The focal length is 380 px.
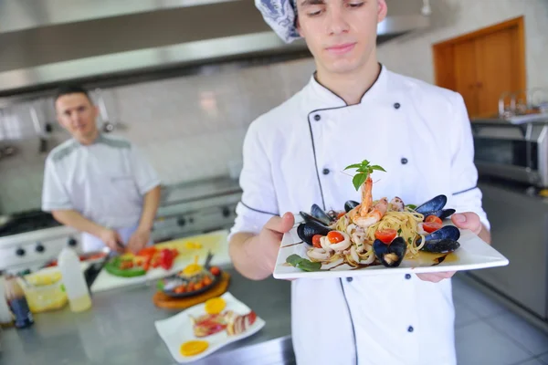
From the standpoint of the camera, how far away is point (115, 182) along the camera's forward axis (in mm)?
2287

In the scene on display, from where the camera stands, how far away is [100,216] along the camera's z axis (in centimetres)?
232

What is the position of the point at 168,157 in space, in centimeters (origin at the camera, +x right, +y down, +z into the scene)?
(-92, -22, 334)

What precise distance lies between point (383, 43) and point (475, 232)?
2.38m

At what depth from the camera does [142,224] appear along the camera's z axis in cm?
202

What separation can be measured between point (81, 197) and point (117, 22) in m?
1.03

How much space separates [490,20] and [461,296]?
1768 mm

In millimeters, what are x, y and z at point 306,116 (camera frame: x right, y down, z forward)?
(85, -173, 1002)

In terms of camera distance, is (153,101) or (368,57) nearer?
(368,57)

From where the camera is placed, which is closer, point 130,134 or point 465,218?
point 465,218

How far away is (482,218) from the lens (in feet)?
3.05

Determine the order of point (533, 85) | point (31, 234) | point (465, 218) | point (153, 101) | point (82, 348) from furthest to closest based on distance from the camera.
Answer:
point (153, 101)
point (31, 234)
point (533, 85)
point (82, 348)
point (465, 218)

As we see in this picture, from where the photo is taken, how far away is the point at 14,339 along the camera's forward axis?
1177mm

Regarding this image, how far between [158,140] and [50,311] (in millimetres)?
2162

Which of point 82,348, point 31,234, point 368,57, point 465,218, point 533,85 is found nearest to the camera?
point 465,218

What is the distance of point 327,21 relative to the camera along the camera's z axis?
2.80ft

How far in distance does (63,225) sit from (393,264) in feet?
9.18

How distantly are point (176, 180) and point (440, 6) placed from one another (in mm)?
2416

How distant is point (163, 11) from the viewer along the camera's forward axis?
2.03 meters

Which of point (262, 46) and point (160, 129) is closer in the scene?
point (262, 46)

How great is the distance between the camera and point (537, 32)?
7.26 ft

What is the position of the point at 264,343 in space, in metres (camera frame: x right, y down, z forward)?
(-0.03, 0.43, 1.02)

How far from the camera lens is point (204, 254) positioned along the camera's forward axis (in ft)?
5.41
